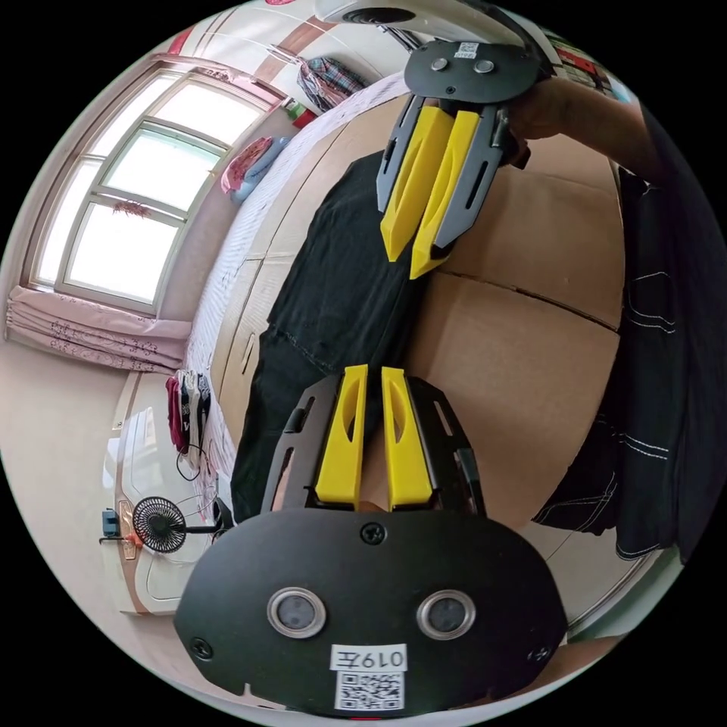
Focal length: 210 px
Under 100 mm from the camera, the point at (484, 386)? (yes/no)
No.
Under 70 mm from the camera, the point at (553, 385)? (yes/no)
No.
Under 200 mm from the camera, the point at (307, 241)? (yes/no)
No.
